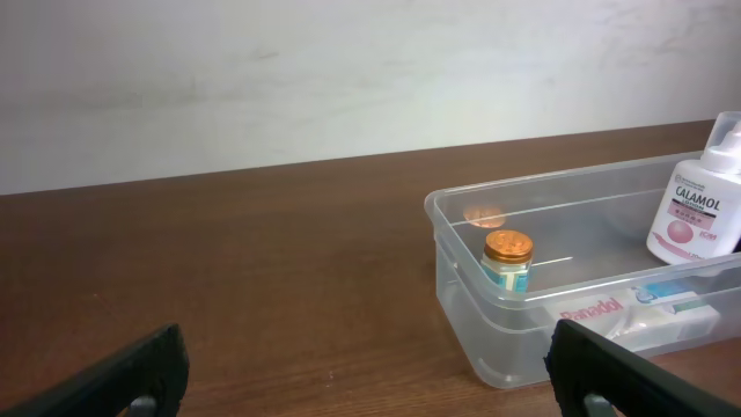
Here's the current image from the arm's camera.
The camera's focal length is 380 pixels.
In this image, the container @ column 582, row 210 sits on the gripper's right.
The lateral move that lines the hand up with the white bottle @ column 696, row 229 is twenty-nine centimetres right.
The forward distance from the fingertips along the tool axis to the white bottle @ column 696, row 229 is twenty-two centimetres.
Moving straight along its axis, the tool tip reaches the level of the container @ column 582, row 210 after twenty-five centimetres.
